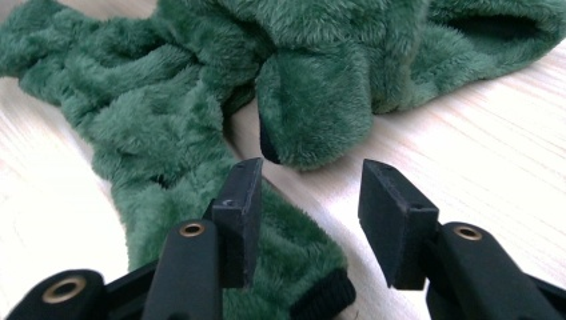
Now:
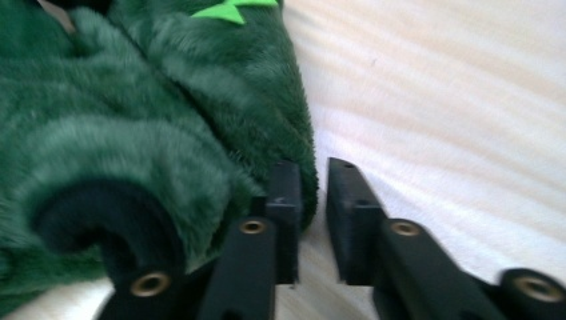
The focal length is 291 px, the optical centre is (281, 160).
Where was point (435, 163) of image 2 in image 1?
out of view
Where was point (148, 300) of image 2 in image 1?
on the gripper
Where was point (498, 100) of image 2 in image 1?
out of view
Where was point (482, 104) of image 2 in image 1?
out of view
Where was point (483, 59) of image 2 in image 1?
out of view
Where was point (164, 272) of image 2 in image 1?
on the gripper
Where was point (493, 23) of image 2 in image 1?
out of view
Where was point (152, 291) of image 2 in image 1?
on the gripper
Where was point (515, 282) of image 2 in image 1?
on the gripper
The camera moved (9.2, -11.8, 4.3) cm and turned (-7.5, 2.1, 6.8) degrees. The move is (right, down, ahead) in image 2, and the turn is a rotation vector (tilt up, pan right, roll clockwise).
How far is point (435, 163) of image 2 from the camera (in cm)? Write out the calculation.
In image 1: out of view, so can't triangulate
Depth ≈ 12.2 cm
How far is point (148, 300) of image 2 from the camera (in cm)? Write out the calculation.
In image 1: it moves with the camera, so can't triangulate
Depth ≈ 5.2 cm
